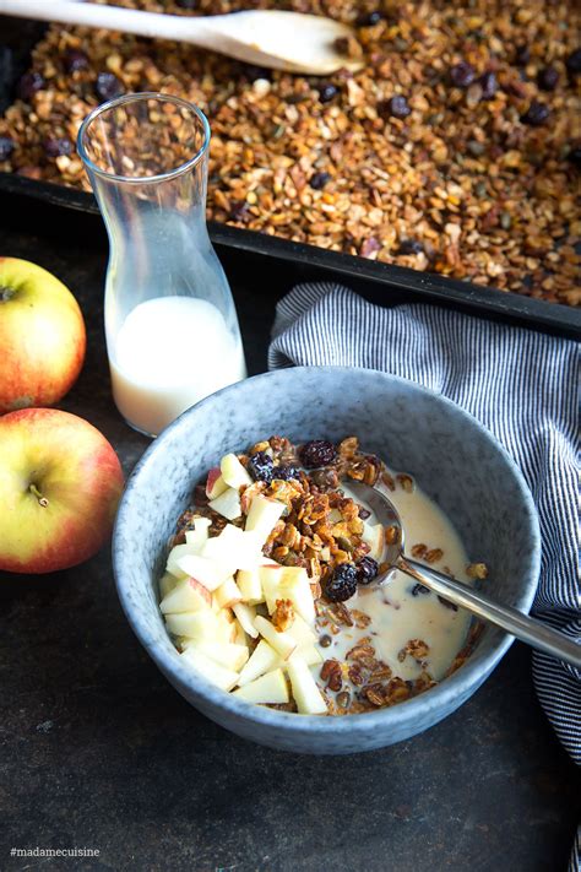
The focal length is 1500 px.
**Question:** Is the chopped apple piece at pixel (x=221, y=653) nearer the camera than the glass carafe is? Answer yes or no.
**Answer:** yes

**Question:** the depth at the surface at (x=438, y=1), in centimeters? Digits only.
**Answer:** 78.4

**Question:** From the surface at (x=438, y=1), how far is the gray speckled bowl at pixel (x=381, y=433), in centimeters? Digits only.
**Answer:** 31.0

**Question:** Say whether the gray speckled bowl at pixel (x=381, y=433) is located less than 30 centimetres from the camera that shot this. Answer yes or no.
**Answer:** no

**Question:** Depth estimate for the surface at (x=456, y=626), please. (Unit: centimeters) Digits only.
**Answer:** 53.0

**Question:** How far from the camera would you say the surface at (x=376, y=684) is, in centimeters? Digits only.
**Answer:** 51.5

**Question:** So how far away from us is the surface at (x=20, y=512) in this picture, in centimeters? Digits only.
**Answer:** 55.9

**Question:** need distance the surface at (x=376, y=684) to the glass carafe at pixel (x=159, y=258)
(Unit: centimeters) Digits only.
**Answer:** 20.4

